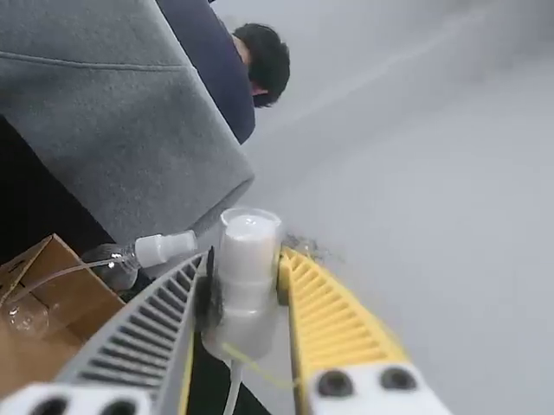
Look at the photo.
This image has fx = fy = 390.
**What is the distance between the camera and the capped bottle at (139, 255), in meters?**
0.303 meters

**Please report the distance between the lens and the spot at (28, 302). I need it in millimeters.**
322 millimeters

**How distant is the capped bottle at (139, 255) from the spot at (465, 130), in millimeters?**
1115 millimeters

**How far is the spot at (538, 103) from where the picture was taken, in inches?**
42.9 inches

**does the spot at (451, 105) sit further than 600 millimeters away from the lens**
yes

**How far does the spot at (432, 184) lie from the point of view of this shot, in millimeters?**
1063 millimeters

